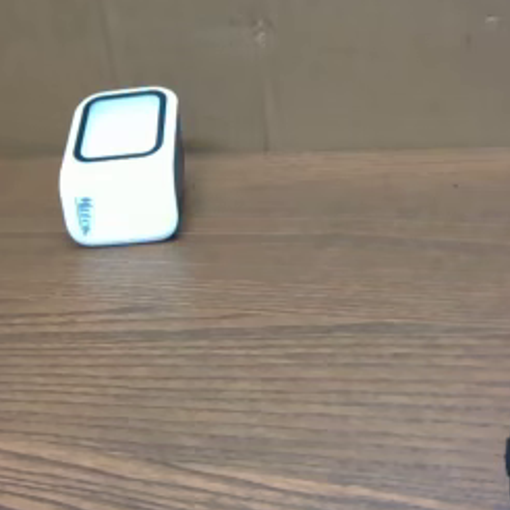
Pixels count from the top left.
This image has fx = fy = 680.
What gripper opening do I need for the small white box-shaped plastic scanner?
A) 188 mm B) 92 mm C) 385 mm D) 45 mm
B
